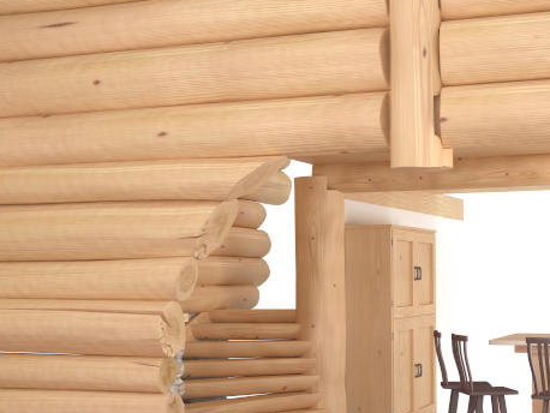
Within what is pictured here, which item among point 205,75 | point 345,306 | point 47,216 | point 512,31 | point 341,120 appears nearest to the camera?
point 512,31

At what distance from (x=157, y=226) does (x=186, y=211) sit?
266mm

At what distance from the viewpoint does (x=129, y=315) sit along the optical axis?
8596mm

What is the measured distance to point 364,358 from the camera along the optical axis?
479 inches

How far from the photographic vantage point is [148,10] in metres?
8.79

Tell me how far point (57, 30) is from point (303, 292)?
402 centimetres

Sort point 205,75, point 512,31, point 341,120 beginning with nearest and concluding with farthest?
1. point 512,31
2. point 341,120
3. point 205,75

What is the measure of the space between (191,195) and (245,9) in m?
1.51

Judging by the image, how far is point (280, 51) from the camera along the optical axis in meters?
8.20

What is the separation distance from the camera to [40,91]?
359 inches

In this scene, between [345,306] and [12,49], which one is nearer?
[12,49]

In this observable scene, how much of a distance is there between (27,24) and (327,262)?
4.09 metres

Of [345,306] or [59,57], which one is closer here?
[59,57]

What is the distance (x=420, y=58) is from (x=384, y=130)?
0.59 metres

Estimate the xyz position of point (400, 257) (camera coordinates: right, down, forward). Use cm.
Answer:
(148, 60, 1248)

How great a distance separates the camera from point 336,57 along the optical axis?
8.00 meters

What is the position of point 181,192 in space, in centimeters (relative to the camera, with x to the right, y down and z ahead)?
(-73, -11, 855)

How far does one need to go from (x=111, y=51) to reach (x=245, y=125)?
1.51 m

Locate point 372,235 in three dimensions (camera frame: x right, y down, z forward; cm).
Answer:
(113, 34, 1220)

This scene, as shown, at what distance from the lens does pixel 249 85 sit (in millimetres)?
8352

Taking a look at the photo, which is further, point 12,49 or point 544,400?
point 12,49

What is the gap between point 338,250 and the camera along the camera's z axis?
1164cm

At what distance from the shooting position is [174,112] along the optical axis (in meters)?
8.61
